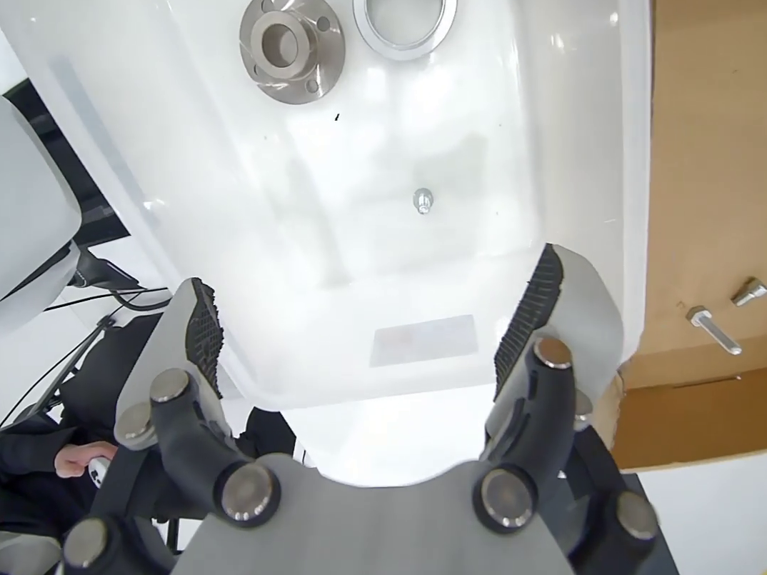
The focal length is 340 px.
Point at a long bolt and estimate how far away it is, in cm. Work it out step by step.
Pixel: (713, 330)
Edges: (690, 308), (738, 355)
Span in pixels = sqrt((738 - 690)^2 + (355 - 308)^2) = 67 px
Physical span ≈ 4.3 cm
Distance = focal length * physical span / span in pixels = 340 * 4.3 / 67 = 21.8 cm
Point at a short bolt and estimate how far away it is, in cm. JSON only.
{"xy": [748, 291], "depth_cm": 21.6}
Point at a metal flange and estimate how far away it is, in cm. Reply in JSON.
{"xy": [291, 42], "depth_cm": 16.7}
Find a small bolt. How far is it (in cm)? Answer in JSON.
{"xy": [424, 201], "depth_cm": 21.3}
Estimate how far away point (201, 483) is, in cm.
6.3
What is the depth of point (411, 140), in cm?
20.2
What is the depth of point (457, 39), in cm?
17.3
